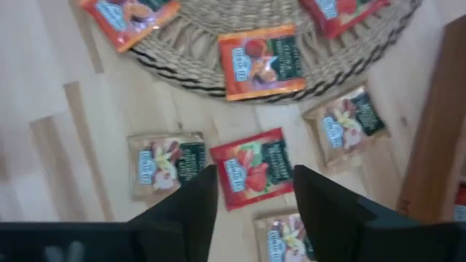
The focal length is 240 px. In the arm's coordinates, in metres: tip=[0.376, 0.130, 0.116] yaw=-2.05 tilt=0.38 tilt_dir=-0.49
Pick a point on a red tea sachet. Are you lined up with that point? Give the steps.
Red tea sachet: at (250, 169)
Where the gripper would land: (243, 153)
Gap right in the picture ~ 0.007 m
Gap up in the picture ~ -0.016 m
Picture right, in the arm's axes = (cos(yaw), sin(yaw)) = (cos(-2.05), sin(-2.05)) = (-0.461, -0.887)
Picture up, in the arm's axes = (-sin(yaw), cos(yaw)) = (0.887, -0.461)
Move = gap right * picture right + gap up * picture up = 0.007 * (-0.461, -0.887) + (-0.016) * (0.887, -0.461) = (-0.017, 0.001) m
Target = tip + move = (0.376, 0.130) + (-0.017, 0.001) = (0.359, 0.131) m
Length of the move = sqrt((-0.017)**2 + 0.001**2) = 0.017 m
Lined up (within 0.02 m)? 0.017 < 0.02, so yes
